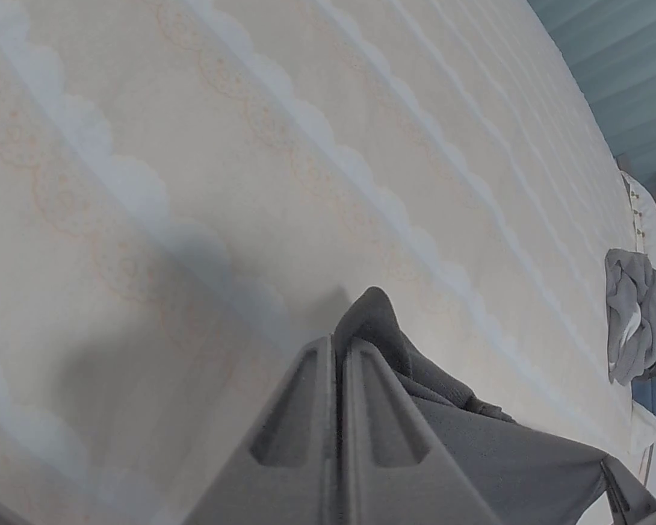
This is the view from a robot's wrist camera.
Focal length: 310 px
### What's the range from the camera to the spot at 120,341?
A: 16.7 cm B: 8.6 cm C: 32.2 cm D: 4.5 cm
B

### Give me the depth of the spot at 504,153.
A: 38.7 cm B: 24.1 cm C: 15.1 cm
B

### Is it the spot at 436,283 or the spot at 338,232 that's closer to the camera?
A: the spot at 338,232 B: the spot at 436,283
A

### Find which of the spot at 507,15 and the spot at 74,215 lies farther from the camera.
A: the spot at 507,15 B: the spot at 74,215
A

